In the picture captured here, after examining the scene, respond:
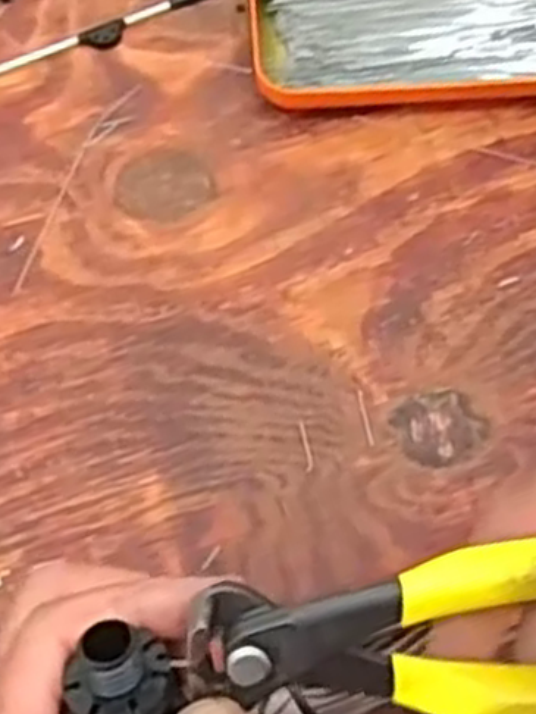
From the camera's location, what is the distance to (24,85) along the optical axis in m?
0.428

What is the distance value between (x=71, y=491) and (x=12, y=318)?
6.8 cm

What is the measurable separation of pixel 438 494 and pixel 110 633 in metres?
0.146

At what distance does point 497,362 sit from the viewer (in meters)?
0.375

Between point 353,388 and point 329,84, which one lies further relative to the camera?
point 329,84

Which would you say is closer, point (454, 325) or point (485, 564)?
point (485, 564)

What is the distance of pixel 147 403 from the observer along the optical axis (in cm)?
37.4

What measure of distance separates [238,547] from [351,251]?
0.380ft

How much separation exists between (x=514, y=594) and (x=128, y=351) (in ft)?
0.595

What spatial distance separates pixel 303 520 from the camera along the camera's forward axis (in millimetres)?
355

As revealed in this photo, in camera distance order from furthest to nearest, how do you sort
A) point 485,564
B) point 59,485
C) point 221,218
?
1. point 221,218
2. point 59,485
3. point 485,564

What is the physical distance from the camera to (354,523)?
0.353 meters

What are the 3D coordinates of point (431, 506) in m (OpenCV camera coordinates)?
(0.055, 0.050, 0.357)

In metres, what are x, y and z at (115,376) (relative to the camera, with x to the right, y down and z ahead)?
(-0.052, 0.006, 0.379)

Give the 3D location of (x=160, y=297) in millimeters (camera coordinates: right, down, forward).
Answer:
(-38, -22, 389)

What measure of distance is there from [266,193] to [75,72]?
0.095m

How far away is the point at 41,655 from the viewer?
0.253 meters

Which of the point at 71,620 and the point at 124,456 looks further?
the point at 124,456

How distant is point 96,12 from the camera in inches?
17.41

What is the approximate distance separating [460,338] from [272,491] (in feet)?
0.284

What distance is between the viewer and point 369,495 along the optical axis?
358 mm

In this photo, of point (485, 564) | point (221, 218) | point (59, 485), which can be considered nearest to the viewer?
point (485, 564)

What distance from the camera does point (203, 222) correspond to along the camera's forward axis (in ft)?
1.317
